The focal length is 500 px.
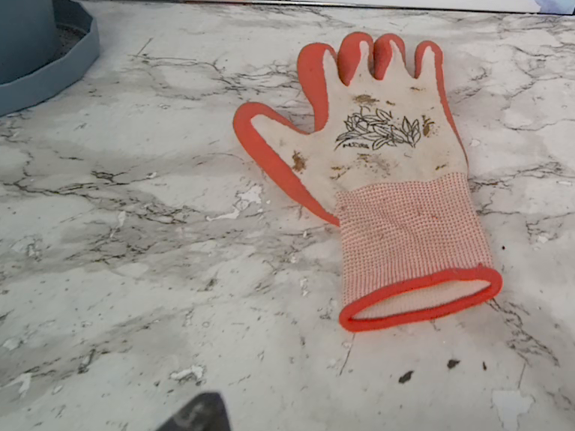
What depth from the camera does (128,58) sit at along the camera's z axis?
0.413m

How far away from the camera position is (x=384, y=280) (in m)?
0.224

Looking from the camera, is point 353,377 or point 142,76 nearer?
point 353,377

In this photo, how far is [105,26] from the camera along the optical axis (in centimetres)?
44.9

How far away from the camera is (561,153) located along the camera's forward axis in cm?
27.7

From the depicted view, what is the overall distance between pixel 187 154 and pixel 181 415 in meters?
0.241

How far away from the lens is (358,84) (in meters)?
0.318

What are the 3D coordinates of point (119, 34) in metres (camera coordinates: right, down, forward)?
(-0.122, -0.133, 0.439)

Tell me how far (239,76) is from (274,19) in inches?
3.21

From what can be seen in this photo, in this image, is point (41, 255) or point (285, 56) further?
point (285, 56)

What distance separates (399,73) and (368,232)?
0.122 meters

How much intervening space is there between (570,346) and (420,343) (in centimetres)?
6.4

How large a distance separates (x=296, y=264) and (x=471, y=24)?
0.255m

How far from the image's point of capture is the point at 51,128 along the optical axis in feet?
1.186

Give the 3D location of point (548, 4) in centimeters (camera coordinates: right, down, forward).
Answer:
(23.8, -18.3, 41.0)

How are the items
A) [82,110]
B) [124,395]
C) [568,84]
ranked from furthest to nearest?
[82,110], [568,84], [124,395]

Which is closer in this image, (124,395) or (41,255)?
(124,395)

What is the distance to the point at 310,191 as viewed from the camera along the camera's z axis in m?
0.276

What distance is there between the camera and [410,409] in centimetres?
20.3

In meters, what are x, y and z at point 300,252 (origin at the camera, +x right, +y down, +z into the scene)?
(0.009, 0.016, 0.265)

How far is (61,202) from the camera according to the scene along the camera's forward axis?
1.039ft

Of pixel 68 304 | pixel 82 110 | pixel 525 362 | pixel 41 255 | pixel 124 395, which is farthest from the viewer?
pixel 82 110

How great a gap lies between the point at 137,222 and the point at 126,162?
4.8cm
